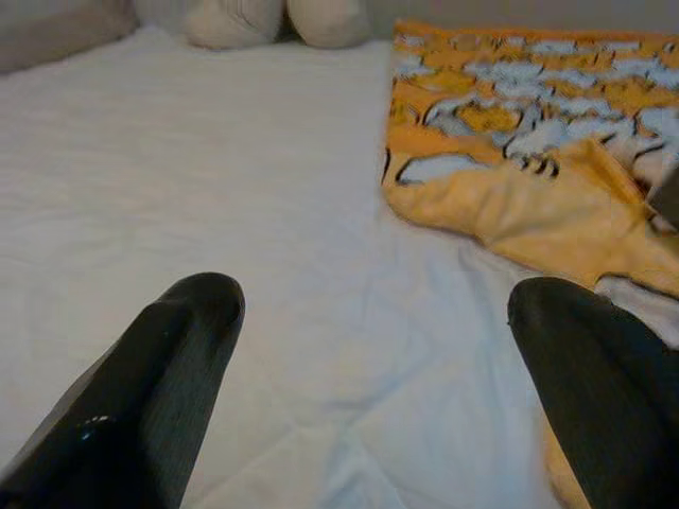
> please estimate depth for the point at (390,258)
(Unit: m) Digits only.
0.394
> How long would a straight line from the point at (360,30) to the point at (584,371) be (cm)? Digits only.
111.5
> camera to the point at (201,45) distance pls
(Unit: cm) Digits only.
104.6
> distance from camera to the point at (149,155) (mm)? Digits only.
565
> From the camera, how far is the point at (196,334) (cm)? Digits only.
7.5
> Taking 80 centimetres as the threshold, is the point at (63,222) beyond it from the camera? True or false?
false
